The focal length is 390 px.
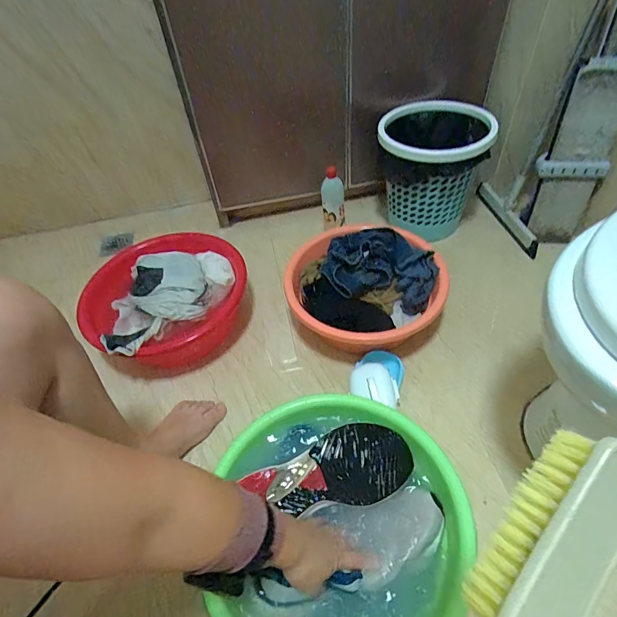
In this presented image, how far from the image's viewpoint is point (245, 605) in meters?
0.508

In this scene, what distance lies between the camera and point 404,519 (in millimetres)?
558

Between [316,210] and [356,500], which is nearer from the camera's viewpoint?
[356,500]

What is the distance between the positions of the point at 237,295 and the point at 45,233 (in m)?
0.698

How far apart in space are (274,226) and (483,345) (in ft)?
2.272

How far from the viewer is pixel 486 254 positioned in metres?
0.973

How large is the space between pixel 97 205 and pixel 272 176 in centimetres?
58.4

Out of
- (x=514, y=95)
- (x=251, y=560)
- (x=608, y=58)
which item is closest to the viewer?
(x=251, y=560)

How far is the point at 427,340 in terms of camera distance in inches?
33.73

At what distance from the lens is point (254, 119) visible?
2.671ft

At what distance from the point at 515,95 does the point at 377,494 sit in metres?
0.949

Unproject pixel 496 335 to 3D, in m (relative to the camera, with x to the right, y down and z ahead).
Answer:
(0.408, 0.058, 0.851)

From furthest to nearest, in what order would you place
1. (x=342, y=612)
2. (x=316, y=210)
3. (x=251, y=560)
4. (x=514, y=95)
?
(x=316, y=210) > (x=514, y=95) > (x=342, y=612) > (x=251, y=560)

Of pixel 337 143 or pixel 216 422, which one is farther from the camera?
pixel 337 143

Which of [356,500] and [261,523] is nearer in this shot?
[261,523]

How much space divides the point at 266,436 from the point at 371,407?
7.00 inches

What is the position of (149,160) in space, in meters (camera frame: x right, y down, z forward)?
(-0.409, -0.383, 1.011)

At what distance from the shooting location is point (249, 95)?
70.3cm

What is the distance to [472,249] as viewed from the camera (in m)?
0.993

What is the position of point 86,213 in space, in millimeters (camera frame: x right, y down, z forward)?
(-700, -299, 1237)

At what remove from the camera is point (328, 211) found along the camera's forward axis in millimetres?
1052

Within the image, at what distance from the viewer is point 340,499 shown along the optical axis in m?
0.561

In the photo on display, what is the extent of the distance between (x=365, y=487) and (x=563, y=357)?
0.316 m
